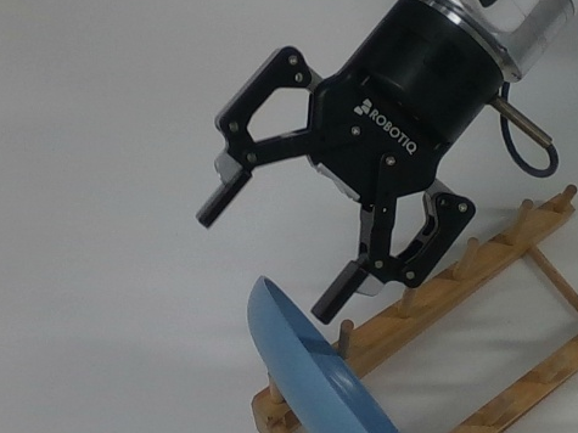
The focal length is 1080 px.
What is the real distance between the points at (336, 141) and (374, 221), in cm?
4.8
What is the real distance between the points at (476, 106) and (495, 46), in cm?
3.4
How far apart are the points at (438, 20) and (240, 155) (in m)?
0.126
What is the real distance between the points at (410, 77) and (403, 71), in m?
0.005
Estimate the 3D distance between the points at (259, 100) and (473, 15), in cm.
12.2
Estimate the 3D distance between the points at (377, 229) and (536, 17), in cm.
14.0
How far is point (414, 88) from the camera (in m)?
0.561
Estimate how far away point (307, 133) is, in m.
0.569
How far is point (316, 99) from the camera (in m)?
0.578
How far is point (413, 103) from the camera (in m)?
0.563
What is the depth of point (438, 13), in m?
0.568
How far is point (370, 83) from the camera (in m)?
0.579
